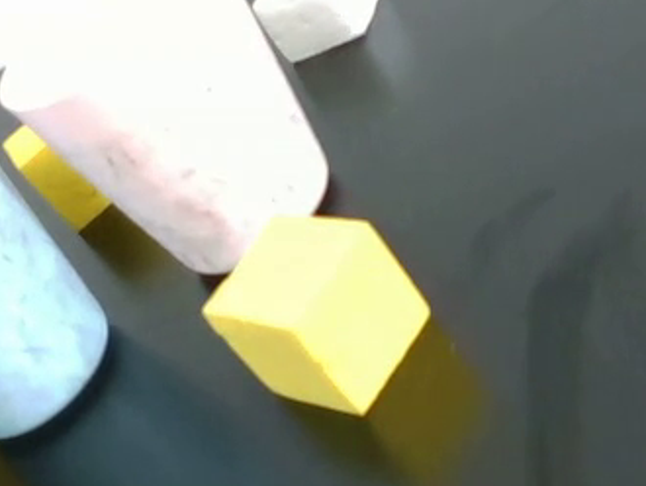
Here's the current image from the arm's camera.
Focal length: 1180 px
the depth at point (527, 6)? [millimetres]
Point (527, 6) sits about 329 millimetres away.
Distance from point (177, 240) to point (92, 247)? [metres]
The distance is about 0.070 metres.
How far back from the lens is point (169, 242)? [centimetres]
Somewhere near 30.8 centimetres.
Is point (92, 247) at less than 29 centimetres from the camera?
no
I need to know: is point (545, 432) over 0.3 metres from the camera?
no
